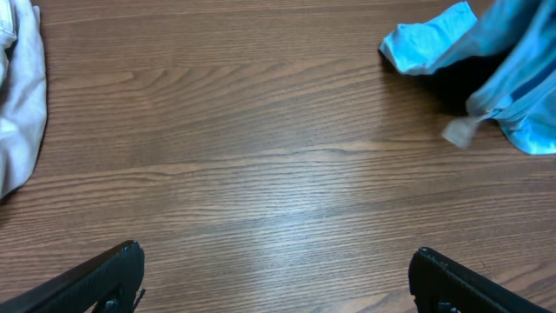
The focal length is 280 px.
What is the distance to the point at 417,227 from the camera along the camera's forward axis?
303 millimetres

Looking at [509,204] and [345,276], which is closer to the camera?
[345,276]

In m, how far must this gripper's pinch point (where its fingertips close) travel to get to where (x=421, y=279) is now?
0.047

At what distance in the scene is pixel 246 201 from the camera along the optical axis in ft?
0.965

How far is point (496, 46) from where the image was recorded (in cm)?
29.2

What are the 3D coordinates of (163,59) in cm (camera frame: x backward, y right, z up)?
(-34.5, -14.2, 12.0)

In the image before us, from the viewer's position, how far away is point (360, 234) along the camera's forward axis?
0.294 meters

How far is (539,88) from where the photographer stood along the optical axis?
11.51 inches

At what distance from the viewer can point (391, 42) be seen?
37.2cm

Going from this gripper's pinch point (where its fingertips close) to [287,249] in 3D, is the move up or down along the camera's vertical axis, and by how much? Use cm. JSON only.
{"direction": "down", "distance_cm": 5.9}

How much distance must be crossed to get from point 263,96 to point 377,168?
15.7cm

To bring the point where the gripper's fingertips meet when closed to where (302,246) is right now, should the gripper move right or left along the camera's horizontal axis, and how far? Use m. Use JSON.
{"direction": "right", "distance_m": 0.025}

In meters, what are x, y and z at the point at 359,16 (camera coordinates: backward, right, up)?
(-0.404, 0.116, 0.202)

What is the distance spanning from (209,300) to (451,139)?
32.9 cm

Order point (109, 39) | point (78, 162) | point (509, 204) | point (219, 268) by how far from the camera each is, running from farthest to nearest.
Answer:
point (109, 39)
point (509, 204)
point (78, 162)
point (219, 268)

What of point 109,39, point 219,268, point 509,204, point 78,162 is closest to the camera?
point 219,268

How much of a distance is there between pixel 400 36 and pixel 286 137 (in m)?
0.210

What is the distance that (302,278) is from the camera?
0.897 feet

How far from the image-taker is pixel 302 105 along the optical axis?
0.342m

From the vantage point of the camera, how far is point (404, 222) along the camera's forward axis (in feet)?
0.995

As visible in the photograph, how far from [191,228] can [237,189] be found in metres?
0.059

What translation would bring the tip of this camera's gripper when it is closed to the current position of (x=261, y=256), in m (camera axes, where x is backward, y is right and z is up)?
(-0.182, -0.017, -0.063)

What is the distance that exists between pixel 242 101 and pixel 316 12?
0.181 meters

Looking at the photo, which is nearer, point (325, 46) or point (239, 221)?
point (239, 221)

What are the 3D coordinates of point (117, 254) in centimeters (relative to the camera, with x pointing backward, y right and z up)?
(-8.1, -4.7, -2.8)

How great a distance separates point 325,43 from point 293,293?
309 millimetres

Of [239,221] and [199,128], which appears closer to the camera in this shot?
[239,221]
